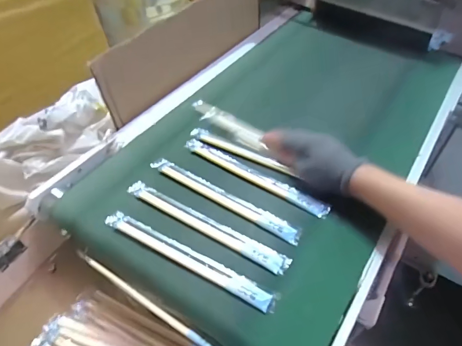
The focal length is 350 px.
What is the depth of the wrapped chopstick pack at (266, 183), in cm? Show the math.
Edges: (187, 141), (328, 214)
Actual size ≈ 22.4 cm
Apparent size = √((328 - 187)² + (214 - 141)²) = 159 px
Depth = focal length × actual size / apparent size = 350 × 22.4 / 159 = 49.3 cm
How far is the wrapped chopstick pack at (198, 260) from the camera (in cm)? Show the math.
Edges: (109, 215), (274, 307)
Actual size ≈ 22.0 cm
Apparent size = √((274 - 109)² + (307 - 215)²) = 189 px
Depth = focal length × actual size / apparent size = 350 × 22.0 / 189 = 40.7 cm
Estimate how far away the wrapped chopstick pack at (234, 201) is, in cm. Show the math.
Edges: (157, 160), (299, 238)
Actual size ≈ 21.7 cm
Apparent size = √((299 - 157)² + (238 - 160)²) = 162 px
Depth = focal length × actual size / apparent size = 350 × 21.7 / 162 = 46.9 cm
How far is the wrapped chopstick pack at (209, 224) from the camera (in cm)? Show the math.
Edges: (129, 187), (287, 268)
Actual size ≈ 22.3 cm
Apparent size = √((287 - 129)² + (268 - 187)²) = 178 px
Depth = focal length × actual size / apparent size = 350 × 22.3 / 178 = 43.8 cm
